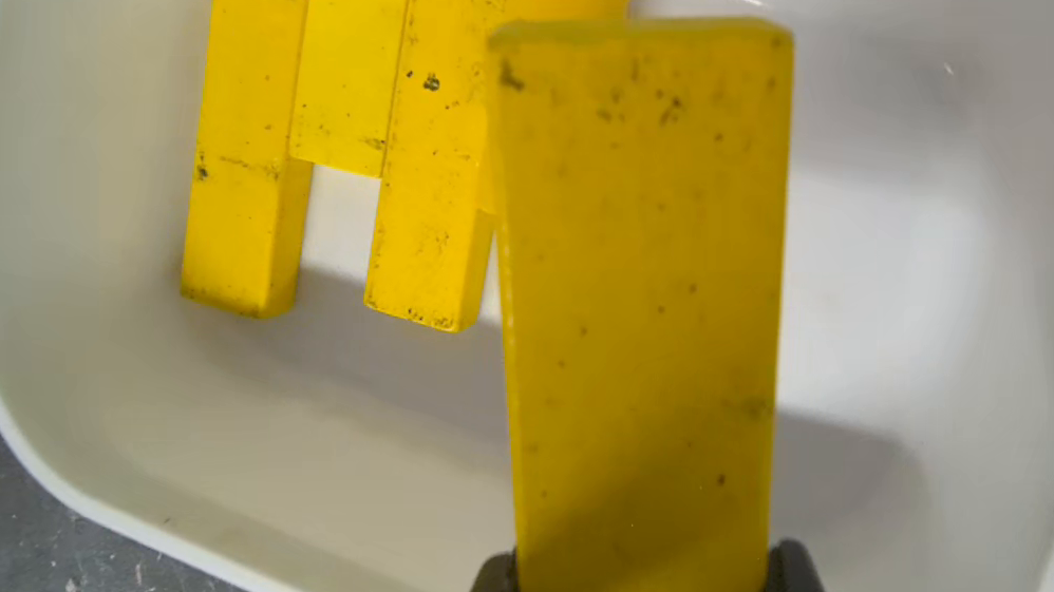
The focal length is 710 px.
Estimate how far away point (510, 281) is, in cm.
7.4
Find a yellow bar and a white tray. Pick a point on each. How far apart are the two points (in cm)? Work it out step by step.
Yellow bar: pixel (636, 117), depth ≈ 7.2 cm
White tray: pixel (292, 447), depth ≈ 19.6 cm
Gap across the image ≈ 11.6 cm
Depth gap = 19.6 − 7.2 = 12.4 cm
Straight-line distance = √(gap across the image² + depth gap²) = √(11.6² + 12.4²) = 17.0 cm
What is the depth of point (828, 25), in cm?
18.0
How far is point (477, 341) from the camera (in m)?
0.209
